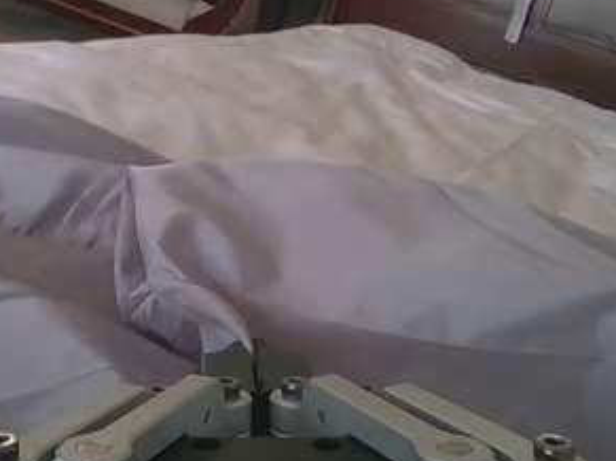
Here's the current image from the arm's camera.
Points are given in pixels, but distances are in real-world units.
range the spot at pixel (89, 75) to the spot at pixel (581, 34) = 249.6 cm
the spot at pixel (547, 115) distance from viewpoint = 128.6 cm
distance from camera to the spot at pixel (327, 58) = 113.2 cm
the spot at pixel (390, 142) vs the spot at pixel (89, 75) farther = The spot at pixel (390, 142)
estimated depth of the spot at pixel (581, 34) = 284.0 cm
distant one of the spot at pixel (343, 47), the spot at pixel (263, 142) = The spot at pixel (343, 47)
